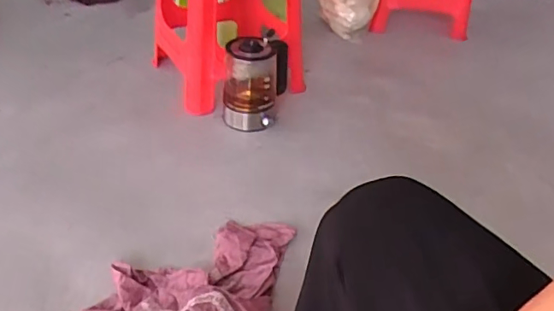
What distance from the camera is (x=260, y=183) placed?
1123mm

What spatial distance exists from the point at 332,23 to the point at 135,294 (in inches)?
46.19

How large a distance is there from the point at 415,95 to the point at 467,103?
15.6 cm

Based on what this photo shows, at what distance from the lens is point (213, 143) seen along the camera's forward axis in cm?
123.7

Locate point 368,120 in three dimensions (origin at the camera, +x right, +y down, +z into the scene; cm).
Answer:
(24.1, -9.1, 134.4)

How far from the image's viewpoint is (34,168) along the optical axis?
1150 mm

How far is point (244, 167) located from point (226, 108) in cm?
15.3

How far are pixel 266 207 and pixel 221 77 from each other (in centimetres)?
37.2

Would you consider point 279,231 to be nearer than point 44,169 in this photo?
Yes

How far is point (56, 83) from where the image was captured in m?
1.256

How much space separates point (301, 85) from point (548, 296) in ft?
3.789

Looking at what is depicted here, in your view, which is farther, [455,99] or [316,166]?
[455,99]

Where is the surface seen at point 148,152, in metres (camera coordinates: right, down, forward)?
(-0.308, -0.007, 1.227)

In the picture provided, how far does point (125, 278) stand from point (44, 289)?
0.147 m

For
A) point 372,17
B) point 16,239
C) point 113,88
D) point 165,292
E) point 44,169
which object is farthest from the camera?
point 372,17

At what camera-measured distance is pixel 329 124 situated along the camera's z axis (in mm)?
1305

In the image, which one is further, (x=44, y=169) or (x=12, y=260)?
(x=44, y=169)

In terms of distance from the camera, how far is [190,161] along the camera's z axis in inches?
47.82

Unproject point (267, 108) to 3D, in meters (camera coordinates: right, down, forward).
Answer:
(-0.024, -0.114, 1.227)

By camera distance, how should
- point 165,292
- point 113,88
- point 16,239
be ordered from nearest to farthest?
point 165,292 < point 16,239 < point 113,88

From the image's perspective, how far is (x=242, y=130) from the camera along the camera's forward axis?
124.0 centimetres

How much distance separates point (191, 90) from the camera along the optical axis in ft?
4.201

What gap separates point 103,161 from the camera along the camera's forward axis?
119.2 cm
